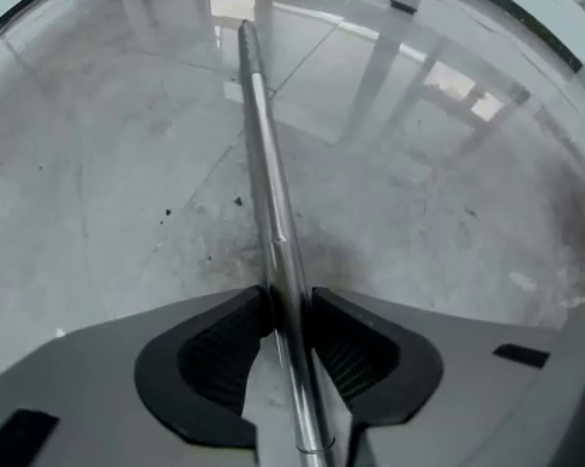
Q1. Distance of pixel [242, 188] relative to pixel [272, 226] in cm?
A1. approximately 3.9cm

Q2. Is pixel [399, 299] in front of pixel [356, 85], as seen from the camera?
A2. yes

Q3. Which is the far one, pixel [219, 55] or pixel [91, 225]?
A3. pixel [219, 55]

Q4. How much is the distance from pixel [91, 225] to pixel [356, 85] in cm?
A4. approximately 24.9cm

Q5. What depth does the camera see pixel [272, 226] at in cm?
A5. approximately 11.0cm

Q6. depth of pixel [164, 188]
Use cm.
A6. approximately 12.5cm

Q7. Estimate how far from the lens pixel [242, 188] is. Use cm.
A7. approximately 13.1cm

